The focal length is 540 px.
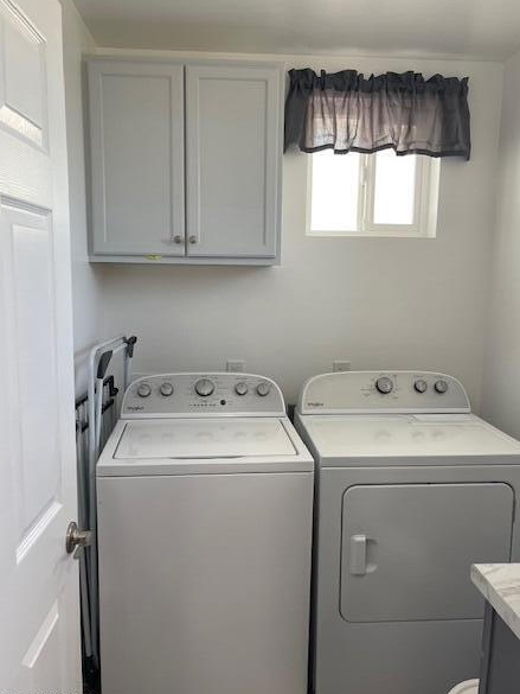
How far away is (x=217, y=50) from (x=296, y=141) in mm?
523

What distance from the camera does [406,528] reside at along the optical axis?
6.03 ft

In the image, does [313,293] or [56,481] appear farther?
[313,293]

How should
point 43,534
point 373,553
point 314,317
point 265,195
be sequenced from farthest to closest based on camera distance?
point 314,317, point 265,195, point 373,553, point 43,534

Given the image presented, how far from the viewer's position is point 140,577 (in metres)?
1.74

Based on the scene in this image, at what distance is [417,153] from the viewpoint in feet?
8.11

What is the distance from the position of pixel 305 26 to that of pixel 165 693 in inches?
99.3

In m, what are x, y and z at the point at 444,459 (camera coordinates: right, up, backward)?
(0.63, -0.39, -1.85)

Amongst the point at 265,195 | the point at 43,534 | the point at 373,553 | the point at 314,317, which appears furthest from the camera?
the point at 314,317

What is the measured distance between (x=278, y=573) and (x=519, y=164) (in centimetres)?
199

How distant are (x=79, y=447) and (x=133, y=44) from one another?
5.68 feet

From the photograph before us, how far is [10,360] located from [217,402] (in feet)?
4.75

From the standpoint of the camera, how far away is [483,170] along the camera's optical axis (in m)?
2.59

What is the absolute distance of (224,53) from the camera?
7.93 ft

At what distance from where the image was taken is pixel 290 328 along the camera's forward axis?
261 centimetres

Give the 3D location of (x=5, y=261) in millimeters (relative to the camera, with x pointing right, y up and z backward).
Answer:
(-403, 135, -855)

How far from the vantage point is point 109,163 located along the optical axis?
2.16 metres

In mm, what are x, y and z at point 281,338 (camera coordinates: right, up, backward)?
(103, 40, -2611)

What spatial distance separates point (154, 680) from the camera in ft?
5.87

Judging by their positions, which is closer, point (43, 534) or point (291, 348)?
point (43, 534)

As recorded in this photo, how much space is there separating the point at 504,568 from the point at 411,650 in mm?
1157

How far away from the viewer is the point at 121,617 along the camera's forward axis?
5.76 feet
